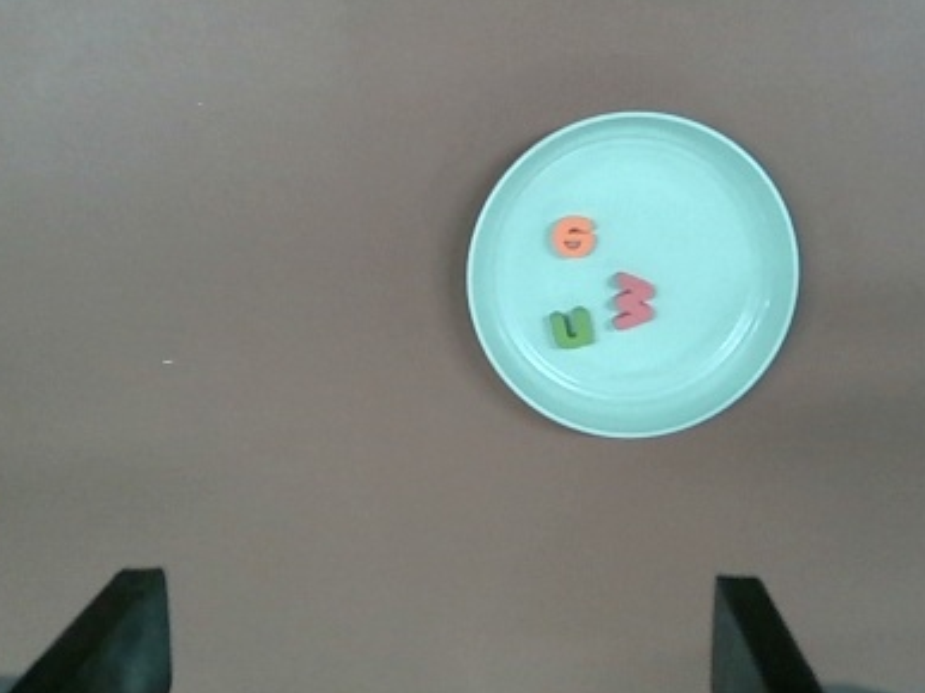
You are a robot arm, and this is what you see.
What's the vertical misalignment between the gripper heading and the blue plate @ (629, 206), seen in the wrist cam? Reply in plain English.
Jog 0.045 m up.

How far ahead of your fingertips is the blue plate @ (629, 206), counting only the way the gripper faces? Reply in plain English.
Around 0.409 m to go.

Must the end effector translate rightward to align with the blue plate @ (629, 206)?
yes

